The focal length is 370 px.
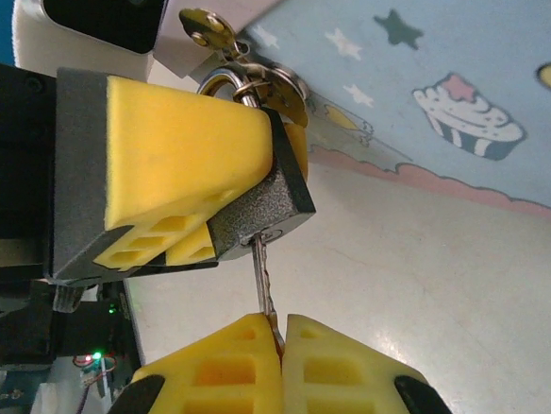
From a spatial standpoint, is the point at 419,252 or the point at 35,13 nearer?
the point at 35,13

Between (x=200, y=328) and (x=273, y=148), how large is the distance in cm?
24.9

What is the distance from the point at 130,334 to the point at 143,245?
0.37 meters

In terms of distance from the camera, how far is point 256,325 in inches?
3.31

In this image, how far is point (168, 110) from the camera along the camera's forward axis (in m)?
0.08

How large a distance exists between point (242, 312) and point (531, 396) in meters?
0.17

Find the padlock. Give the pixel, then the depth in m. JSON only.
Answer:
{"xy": [262, 215], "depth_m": 0.092}

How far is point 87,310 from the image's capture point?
424mm

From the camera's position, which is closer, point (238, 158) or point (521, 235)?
point (238, 158)

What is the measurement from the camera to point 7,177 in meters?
0.11

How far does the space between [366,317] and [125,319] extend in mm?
343

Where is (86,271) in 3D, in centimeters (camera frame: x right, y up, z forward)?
(-5.2, -1.8, 10.2)

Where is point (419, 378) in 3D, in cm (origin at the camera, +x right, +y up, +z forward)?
(2.5, -3.0, 6.5)

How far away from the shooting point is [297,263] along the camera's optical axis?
8.77 inches

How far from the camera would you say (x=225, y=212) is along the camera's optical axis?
10.0 cm

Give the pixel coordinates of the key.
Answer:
(263, 282)

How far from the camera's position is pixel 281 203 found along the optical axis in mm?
88

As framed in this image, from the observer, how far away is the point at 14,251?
11.5 centimetres

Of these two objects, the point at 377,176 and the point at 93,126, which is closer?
the point at 93,126
